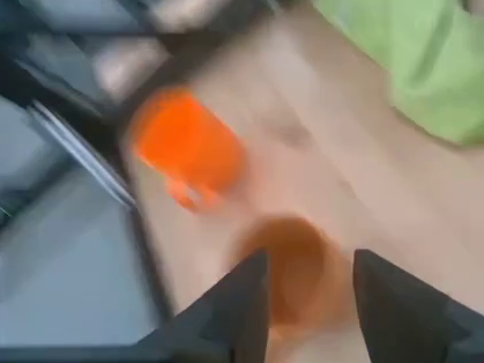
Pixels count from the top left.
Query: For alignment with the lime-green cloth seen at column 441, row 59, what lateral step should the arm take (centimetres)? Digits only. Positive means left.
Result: -12.9
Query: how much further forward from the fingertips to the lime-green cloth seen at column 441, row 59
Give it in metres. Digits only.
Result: 0.269
